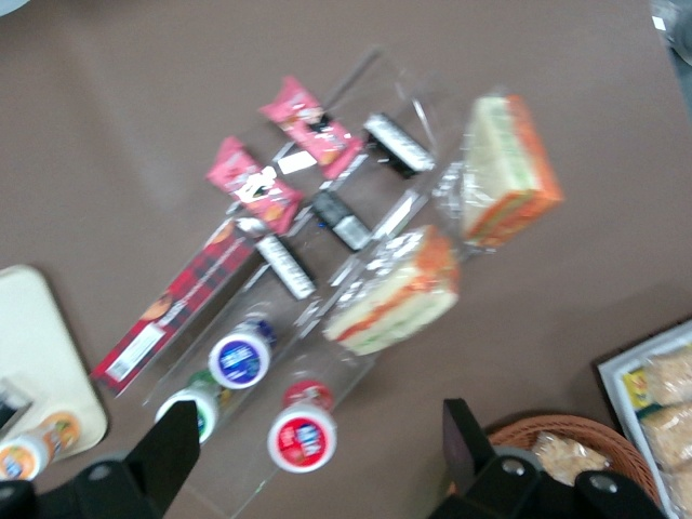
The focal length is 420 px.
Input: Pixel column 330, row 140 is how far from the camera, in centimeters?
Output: 49.6 centimeters
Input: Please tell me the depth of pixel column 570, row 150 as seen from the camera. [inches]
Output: 22.6 inches
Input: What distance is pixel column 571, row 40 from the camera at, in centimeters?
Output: 56.3 centimeters
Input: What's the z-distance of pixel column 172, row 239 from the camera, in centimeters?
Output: 56.4 centimeters
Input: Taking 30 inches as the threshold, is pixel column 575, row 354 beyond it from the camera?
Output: nope
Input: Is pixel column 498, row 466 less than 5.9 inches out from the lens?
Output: yep
